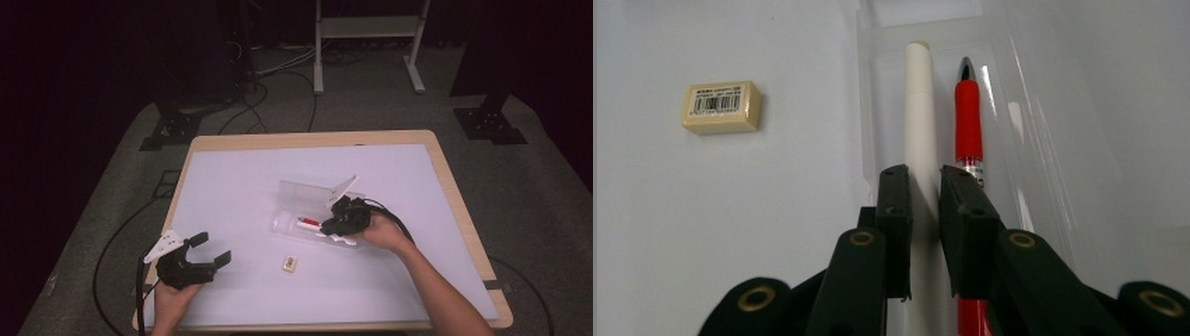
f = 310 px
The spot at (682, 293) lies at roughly 129 mm from the camera.
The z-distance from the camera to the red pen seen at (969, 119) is 132 mm.
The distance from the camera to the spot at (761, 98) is 158 mm.
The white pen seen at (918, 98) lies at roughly 98 mm from the camera.
